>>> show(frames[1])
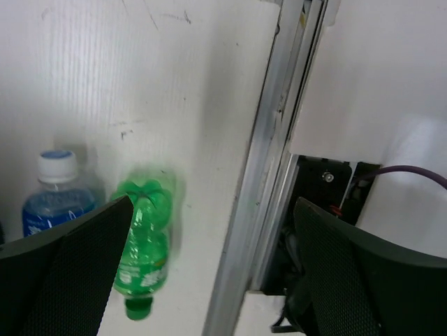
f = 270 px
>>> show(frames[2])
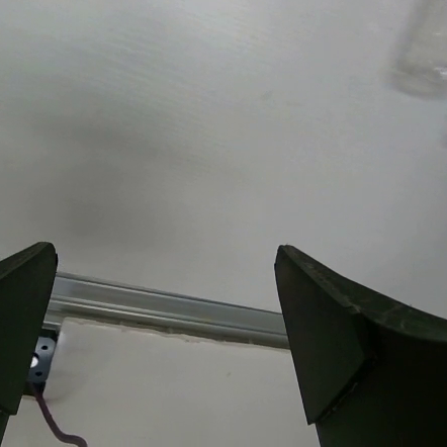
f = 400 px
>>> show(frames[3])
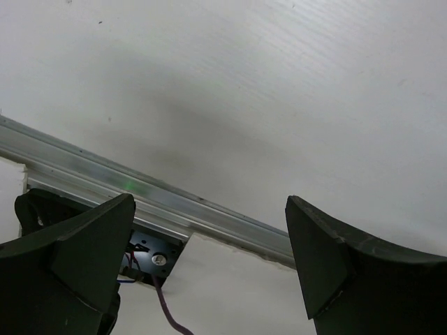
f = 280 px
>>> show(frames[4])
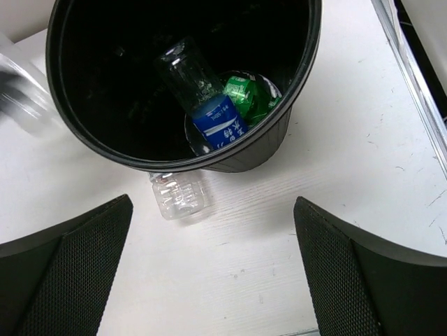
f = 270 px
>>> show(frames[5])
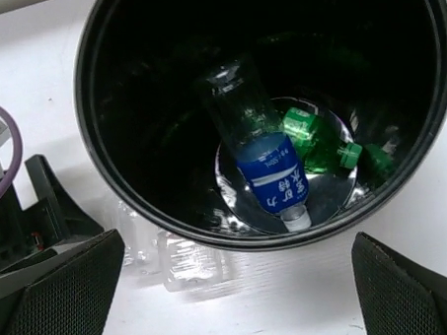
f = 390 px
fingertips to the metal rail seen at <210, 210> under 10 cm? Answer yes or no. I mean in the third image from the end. No.
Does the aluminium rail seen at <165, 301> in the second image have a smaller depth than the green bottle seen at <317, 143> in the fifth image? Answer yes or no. Yes.
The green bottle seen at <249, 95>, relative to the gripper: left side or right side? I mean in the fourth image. Right.
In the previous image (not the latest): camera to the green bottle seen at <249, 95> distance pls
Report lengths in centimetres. 41.9 cm.
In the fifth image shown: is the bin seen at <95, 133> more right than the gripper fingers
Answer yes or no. No.
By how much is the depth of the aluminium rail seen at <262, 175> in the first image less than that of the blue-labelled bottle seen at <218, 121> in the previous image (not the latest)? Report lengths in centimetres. 6.9 cm.
